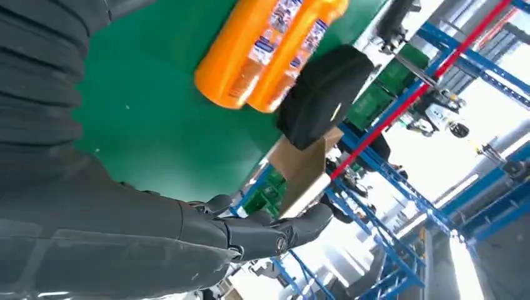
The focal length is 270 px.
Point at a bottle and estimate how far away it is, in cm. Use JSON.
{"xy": [245, 46], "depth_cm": 35.4}
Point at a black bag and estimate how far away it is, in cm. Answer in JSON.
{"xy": [315, 105], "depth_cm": 65.1}
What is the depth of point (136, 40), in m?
0.302
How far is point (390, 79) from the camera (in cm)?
250.3
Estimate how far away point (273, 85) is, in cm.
46.5
